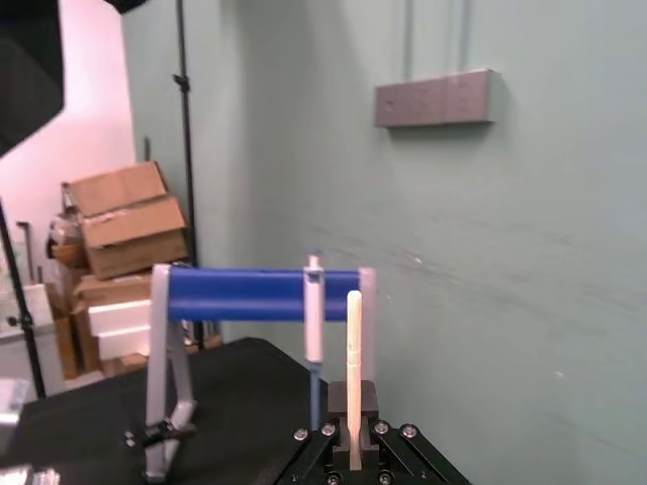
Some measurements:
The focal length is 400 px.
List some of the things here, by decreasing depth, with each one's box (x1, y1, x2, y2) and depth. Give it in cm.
cardboard box: [45, 284, 81, 380]; 196.2 cm
cardboard box: [72, 302, 101, 372]; 187.7 cm
cardboard box: [68, 162, 187, 280]; 165.2 cm
cardboard box: [74, 274, 152, 307]; 161.4 cm
white box: [97, 325, 150, 360]; 160.5 cm
white box: [89, 300, 151, 336]; 159.0 cm
white box: [0, 284, 54, 335]; 128.2 cm
white box: [0, 323, 65, 401]; 105.2 cm
black softbox light: [0, 0, 64, 157]; 100.4 cm
black light stand: [0, 199, 47, 399]; 100.0 cm
blue roller stand: [147, 265, 376, 481]; 52.8 cm
white and blue pen: [304, 253, 325, 430]; 51.6 cm

